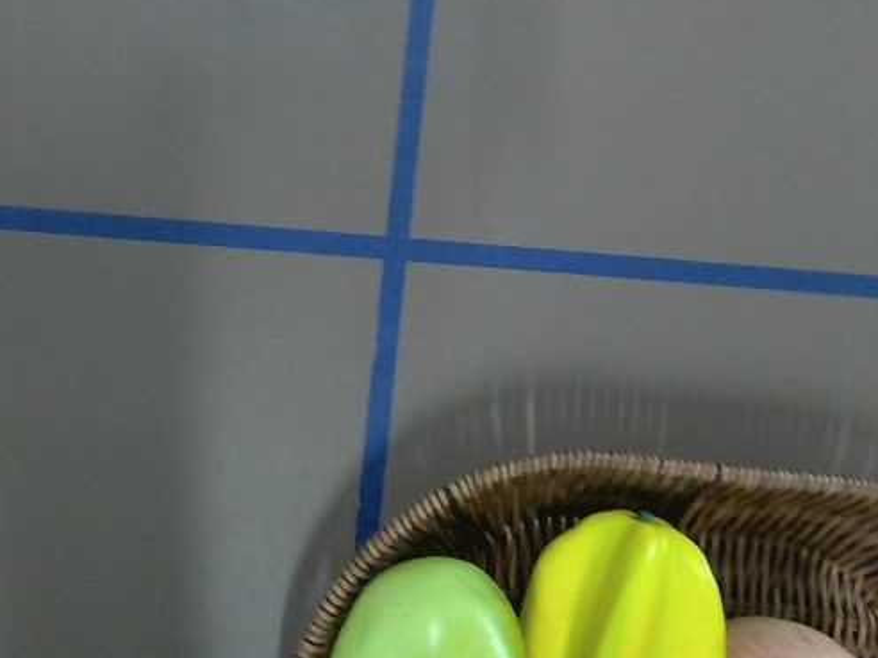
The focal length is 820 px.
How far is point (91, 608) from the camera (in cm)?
34.0
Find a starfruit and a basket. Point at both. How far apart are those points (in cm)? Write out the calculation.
Starfruit: pixel (623, 601), depth ≈ 26.5 cm
Basket: pixel (811, 550), depth ≈ 32.6 cm
Difference in the image plane ≈ 9.6 cm
Depth difference = 32.6 - 26.5 = 6.1 cm
Straight-line distance = √(difference in the image plane² + depth difference²) = √(9.6² + 6.1²) = 11.4 cm
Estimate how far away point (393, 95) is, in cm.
34.5
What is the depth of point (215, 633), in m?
0.341
